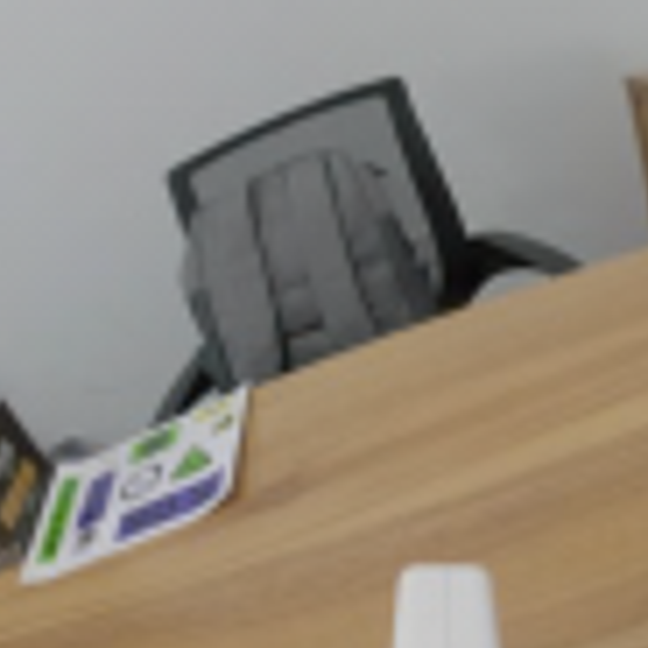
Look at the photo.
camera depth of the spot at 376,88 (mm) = 951
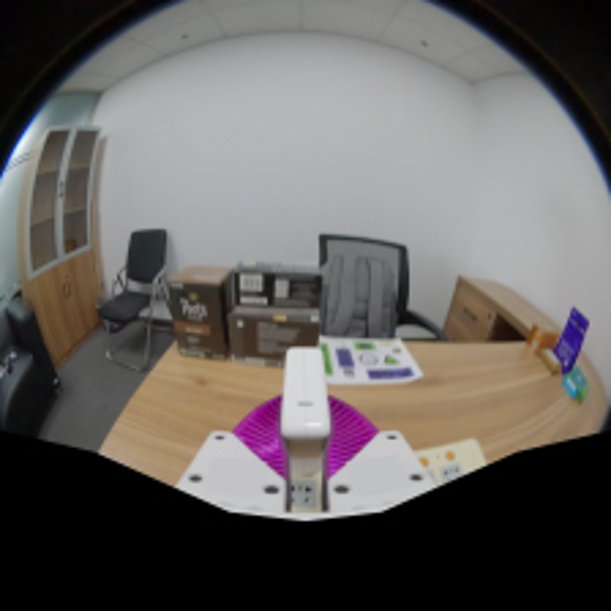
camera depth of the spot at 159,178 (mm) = 1250
